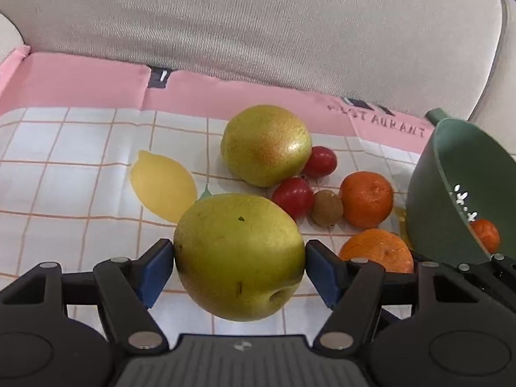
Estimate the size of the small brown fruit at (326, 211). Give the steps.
Physical span ≈ 2.7 cm
Endpoints: (324, 225), (331, 191)
Apparent span = sqrt((331 - 324)^2 + (225 - 191)^2) = 35 px
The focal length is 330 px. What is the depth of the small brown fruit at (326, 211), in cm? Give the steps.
Depth = focal length * physical span / apparent span = 330 * 2.7 / 35 = 25.5 cm
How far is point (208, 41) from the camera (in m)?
0.365
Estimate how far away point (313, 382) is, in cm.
4.8
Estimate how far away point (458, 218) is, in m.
0.186
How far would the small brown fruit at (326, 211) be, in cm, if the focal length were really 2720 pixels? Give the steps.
Depth = focal length * physical span / apparent span = 2720 * 2.7 / 35 = 209.8 cm
